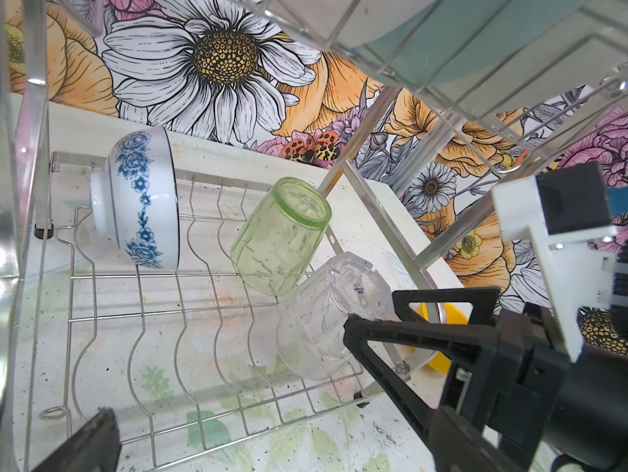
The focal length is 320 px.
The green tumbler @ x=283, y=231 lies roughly 8.1 inches from the fingertips.
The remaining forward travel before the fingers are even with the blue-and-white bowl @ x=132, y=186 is 6.3 inches.
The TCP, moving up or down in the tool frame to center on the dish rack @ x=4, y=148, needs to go 2.7 inches up.
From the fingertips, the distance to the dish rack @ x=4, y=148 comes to 4.5 inches.
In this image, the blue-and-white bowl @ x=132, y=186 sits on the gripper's left.
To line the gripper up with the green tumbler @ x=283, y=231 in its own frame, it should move 0.4 inches right and 1.2 inches down.
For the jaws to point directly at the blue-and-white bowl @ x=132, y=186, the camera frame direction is up.
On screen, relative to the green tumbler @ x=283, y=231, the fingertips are lower.
